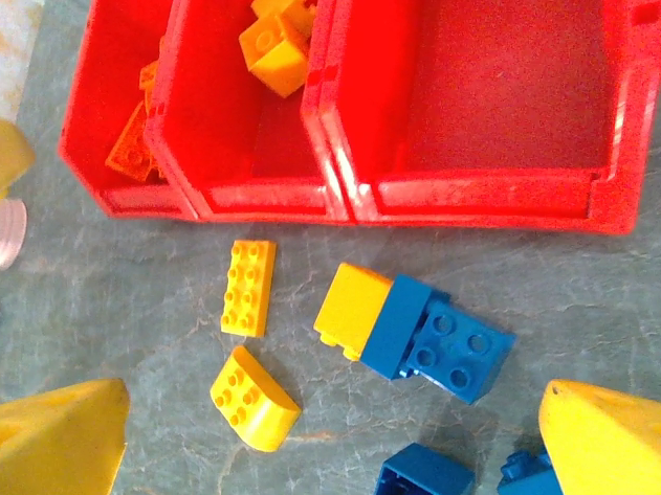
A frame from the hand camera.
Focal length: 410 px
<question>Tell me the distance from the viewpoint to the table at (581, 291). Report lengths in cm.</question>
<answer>Roughly 18 centimeters.</answer>
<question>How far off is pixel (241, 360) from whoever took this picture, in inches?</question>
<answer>That's 10 inches.</answer>
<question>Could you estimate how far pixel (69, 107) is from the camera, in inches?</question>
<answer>12 inches from the camera.</answer>
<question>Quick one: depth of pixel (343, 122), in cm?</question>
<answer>Looks like 18 centimeters.</answer>
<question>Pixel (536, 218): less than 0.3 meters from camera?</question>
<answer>Yes.</answer>
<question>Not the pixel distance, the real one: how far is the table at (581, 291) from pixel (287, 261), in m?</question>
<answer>Best guess: 0.17 meters.</answer>
